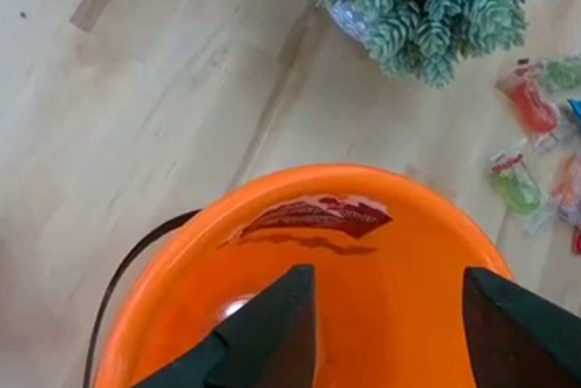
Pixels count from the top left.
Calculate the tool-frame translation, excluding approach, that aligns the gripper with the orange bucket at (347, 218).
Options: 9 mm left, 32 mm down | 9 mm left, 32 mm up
9 mm left, 32 mm down
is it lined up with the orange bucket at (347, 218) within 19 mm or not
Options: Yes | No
No
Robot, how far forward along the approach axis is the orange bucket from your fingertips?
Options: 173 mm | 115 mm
115 mm
